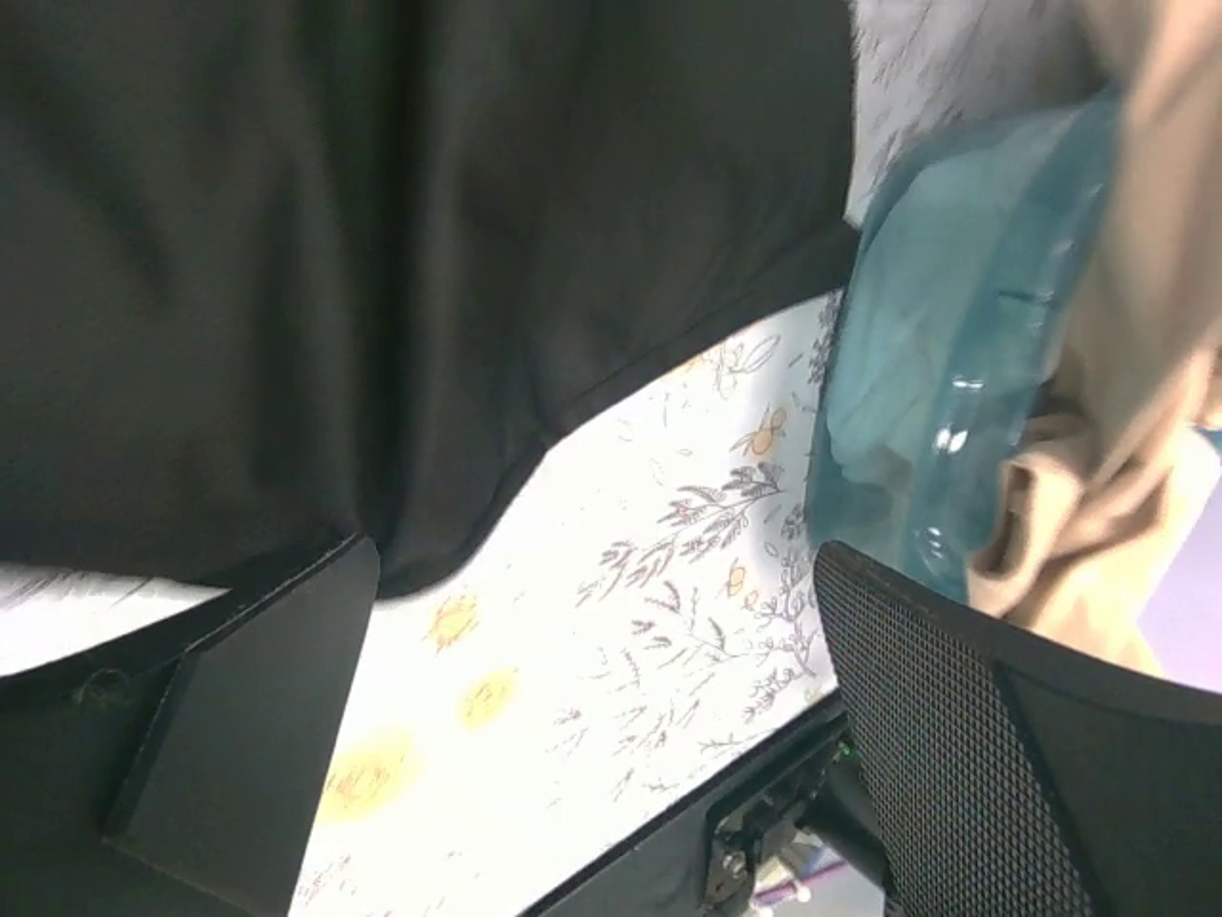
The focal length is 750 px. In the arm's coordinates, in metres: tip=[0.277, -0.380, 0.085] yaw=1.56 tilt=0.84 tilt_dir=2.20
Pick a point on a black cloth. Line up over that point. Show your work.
Black cloth: at (337, 253)
Going straight down, the gripper lands at: (426, 459)
Gap right in the image ≈ -0.017 m
Gap up in the image ≈ 0.054 m
Image right, in the arm's axes = (cos(yaw), sin(yaw)) = (cos(1.56), sin(1.56)) = (0.011, 1.000)
Image up, in the arm's axes = (-sin(yaw), cos(yaw)) = (-1.000, 0.011)
Move = gap right × image right + gap up × image up = -0.017 × (0.011, 1.000) + 0.054 × (-1.000, 0.011) = (-0.054, -0.016) m
Goal = tip + move = (0.277, -0.380) + (-0.054, -0.016) = (0.223, -0.396) m
Length of the move = √((-0.054)² + (-0.016)²) = 0.056 m
Lined up before moving (within 0.02 m)? 0.056 ≥ 0.02, so no
